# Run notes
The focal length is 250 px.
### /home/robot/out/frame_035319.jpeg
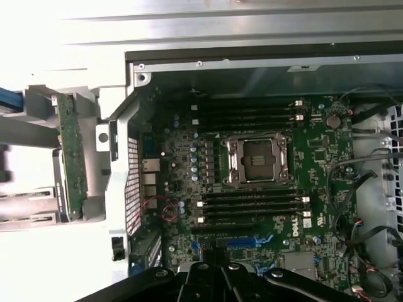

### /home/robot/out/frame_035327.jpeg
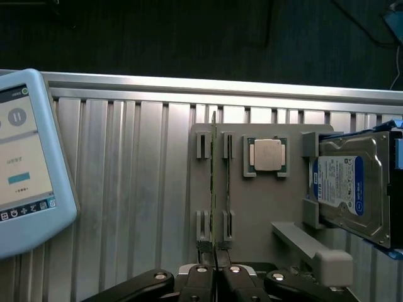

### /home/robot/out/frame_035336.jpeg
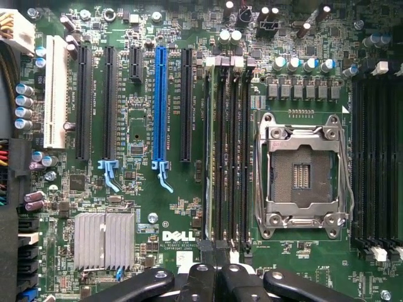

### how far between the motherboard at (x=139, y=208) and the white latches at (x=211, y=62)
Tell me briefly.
~128 millimetres

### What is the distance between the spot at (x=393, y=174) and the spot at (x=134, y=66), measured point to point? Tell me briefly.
~233 millimetres

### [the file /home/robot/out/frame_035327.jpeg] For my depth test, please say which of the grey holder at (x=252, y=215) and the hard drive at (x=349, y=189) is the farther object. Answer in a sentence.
The grey holder is the more distant one.

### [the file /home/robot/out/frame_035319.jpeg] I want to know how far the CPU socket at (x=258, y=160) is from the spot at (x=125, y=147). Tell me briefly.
Straight line: 201 millimetres.

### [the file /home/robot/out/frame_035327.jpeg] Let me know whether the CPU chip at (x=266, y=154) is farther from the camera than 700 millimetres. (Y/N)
N.

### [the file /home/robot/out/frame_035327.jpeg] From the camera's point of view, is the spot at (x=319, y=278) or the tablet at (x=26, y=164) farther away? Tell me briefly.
The tablet at (x=26, y=164), I'd say.

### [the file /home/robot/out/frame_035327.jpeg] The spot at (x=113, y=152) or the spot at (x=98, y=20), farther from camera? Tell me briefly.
The spot at (x=98, y=20).

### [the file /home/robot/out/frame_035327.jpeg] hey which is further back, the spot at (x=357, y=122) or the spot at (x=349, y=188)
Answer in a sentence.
I'd go with the spot at (x=357, y=122).

